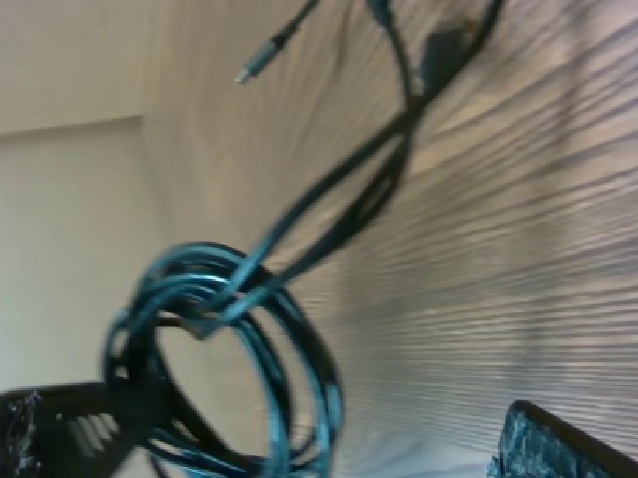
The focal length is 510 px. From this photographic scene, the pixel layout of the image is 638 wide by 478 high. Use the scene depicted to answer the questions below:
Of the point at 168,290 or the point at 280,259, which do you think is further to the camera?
the point at 280,259

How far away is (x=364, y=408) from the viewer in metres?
0.398

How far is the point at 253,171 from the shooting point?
0.478 metres

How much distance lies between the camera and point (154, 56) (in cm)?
72.0

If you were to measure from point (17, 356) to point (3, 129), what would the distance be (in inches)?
15.23

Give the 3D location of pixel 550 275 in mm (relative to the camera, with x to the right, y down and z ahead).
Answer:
(93, 15, 215)

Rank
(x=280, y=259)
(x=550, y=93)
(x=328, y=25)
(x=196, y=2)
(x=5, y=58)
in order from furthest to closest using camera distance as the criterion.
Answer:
1. (x=5, y=58)
2. (x=196, y=2)
3. (x=280, y=259)
4. (x=328, y=25)
5. (x=550, y=93)

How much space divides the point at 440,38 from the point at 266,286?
0.137 m

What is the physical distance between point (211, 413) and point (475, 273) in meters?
0.765

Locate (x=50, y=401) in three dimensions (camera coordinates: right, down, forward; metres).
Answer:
(-0.115, 0.069, 0.204)

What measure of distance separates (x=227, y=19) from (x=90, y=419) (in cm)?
36.0

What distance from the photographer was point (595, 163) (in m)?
0.185

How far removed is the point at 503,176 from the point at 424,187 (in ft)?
0.169

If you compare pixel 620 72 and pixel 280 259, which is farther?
pixel 280 259

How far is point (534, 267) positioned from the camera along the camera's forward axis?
219mm

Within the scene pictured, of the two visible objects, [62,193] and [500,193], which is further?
[62,193]

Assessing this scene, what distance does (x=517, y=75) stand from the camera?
0.203m

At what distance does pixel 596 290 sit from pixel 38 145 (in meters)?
0.942

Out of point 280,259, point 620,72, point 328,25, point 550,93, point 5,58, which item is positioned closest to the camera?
point 620,72

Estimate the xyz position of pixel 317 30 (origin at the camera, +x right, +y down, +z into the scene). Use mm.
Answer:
(-2, -132, 319)

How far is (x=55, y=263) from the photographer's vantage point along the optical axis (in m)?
0.860

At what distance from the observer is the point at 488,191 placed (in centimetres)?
23.2

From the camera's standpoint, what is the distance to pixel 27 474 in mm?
86
